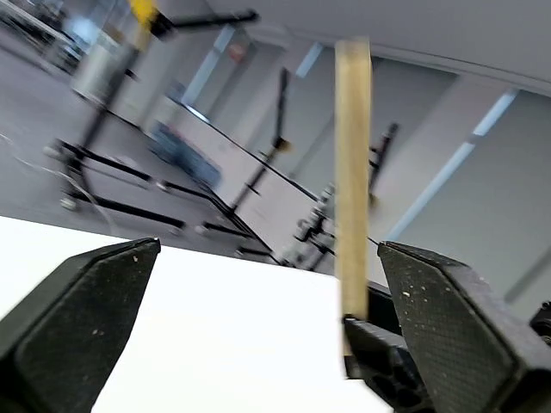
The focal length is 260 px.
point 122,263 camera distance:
0.076 m
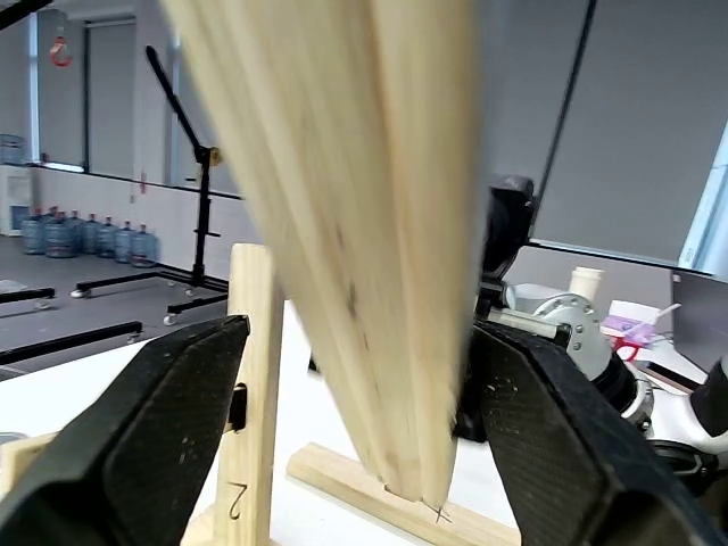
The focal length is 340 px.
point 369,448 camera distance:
0.107 m
